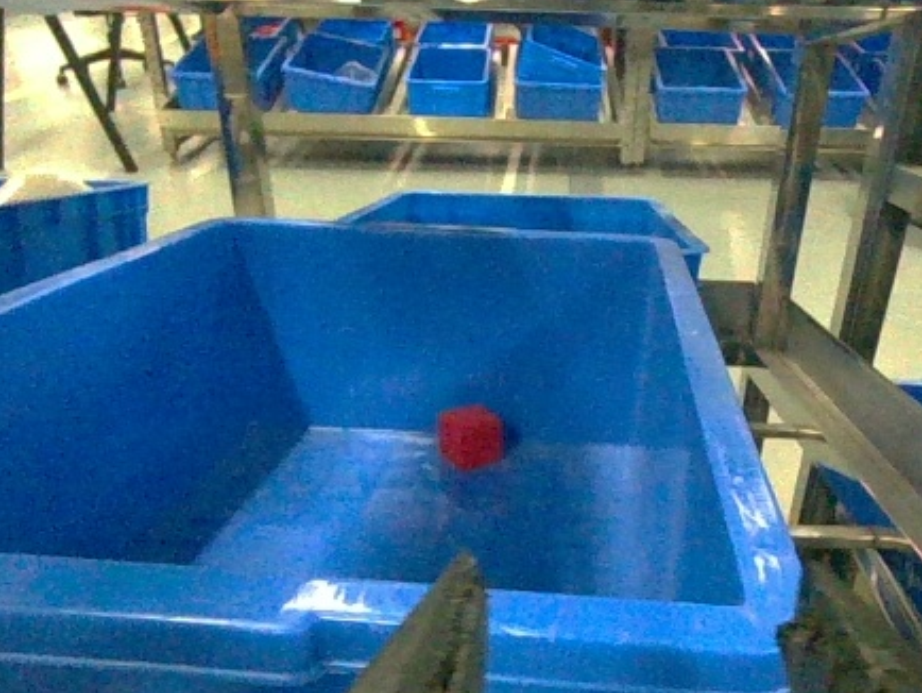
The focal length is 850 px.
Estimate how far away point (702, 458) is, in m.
0.300
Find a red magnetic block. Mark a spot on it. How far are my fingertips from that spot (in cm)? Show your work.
Where the fingertips would meet: at (637, 581), depth: about 10.1 cm
Red magnetic block: at (470, 443), depth: about 63.6 cm
Forward = object depth - fingertip depth = 63.6 - 10.1 = 53.5 cm
Right of the fingertips: about -7.8 cm
Down from the fingertips: about 1.8 cm
Straight-line distance = sqrt(forward^2 + right^2 + down^2) = sqrt(53.5^2 + (-7.8)^2 + 1.8^2) = 54.1 cm
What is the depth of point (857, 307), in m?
1.021
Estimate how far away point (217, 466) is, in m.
0.625
